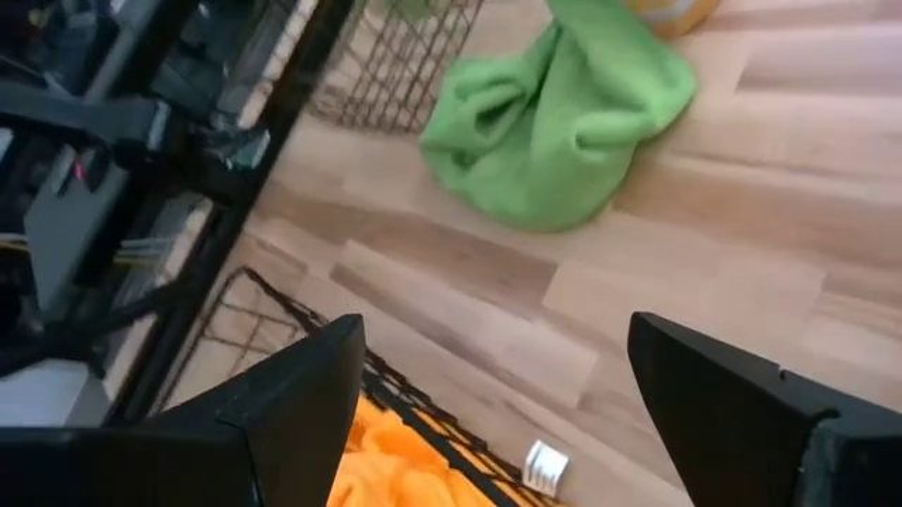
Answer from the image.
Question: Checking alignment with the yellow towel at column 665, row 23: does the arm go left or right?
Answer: right

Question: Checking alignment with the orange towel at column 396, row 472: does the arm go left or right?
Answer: left

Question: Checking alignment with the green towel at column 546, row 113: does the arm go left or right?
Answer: right

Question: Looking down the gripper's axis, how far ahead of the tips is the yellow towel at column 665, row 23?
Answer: approximately 0.247 m

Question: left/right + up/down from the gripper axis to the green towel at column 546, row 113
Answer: right 0.048 m and up 0.038 m

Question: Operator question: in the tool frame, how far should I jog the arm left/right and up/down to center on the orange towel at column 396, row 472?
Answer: left 0.047 m and down 0.161 m

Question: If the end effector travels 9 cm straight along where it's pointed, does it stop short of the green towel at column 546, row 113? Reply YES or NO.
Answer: YES

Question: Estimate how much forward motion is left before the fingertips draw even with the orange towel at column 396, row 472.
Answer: approximately 0.114 m

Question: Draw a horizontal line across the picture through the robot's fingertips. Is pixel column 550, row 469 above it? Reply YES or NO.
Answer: NO

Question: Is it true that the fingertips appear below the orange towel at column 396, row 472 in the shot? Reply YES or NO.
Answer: NO

